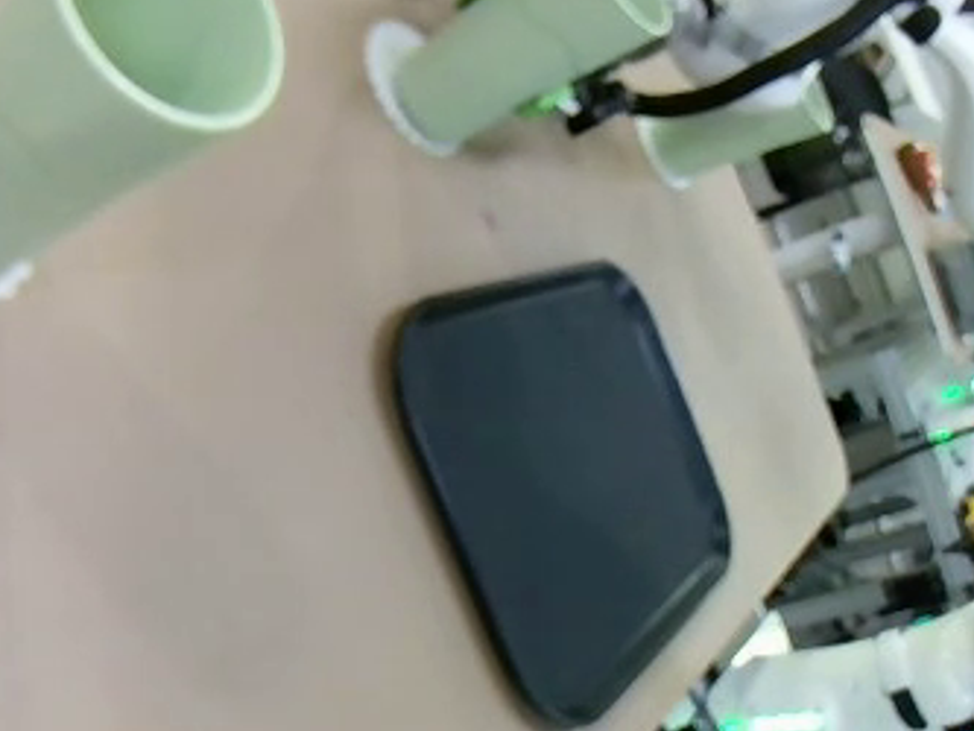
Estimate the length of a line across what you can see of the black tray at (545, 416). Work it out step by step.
Physical size ≈ 26.4 cm
Opposite edges: (494, 287), (645, 664)
Apparent size = √((645 - 494)² + (664 - 287)²) = 406 px
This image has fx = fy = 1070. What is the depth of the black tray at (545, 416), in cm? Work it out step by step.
Depth = focal length · physical size / apparent size = 1070 · 26.4 / 406 = 69.6 cm
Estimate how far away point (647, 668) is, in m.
0.686
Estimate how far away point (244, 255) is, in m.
0.493
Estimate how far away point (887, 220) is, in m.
2.407
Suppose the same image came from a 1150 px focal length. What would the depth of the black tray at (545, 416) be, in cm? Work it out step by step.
Depth = focal length · physical size / apparent size = 1150 · 26.4 / 406 = 74.8 cm
